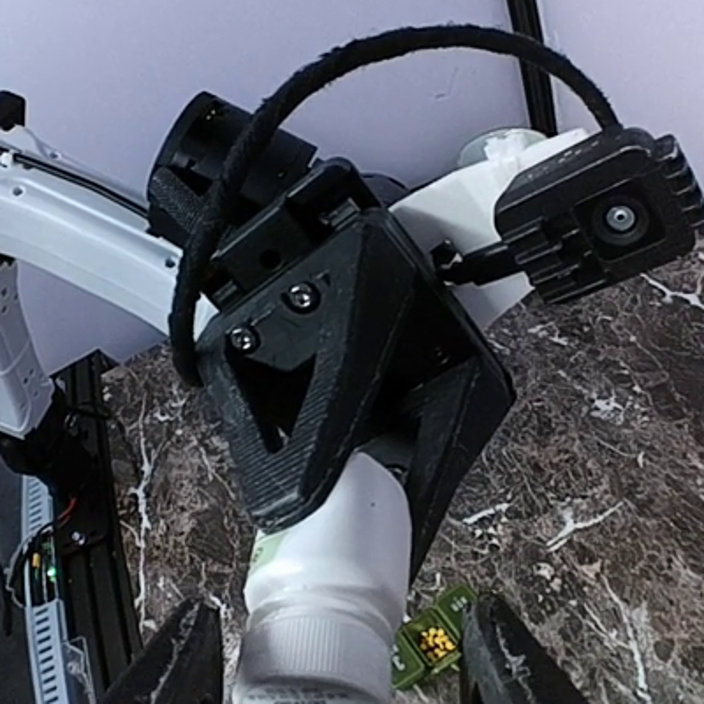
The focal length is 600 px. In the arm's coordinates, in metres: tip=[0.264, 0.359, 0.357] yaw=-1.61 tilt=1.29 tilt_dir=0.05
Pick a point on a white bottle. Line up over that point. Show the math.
White bottle: at (322, 602)
Going straight down, the gripper lands at: (340, 626)
Error right in the picture ≈ -0.001 m
Error up in the picture ≈ 0.002 m
Picture right, in the arm's axes = (cos(yaw), sin(yaw)) = (cos(-1.61), sin(-1.61)) = (-0.039, -0.999)
Picture up, in the arm's axes = (-sin(yaw), cos(yaw)) = (0.999, -0.039)
Move = error right × picture right + error up × picture up = -0.001 × (-0.039, -0.999) + 0.002 × (0.999, -0.039) = (0.002, 0.001) m
Goal = tip + move = (0.264, 0.359) + (0.002, 0.001) = (0.266, 0.360) m
Distance to move = √(0.002² + 0.001²) = 0.002 m
Lined up already (within 0.02 m)? 0.002 < 0.02, so yes
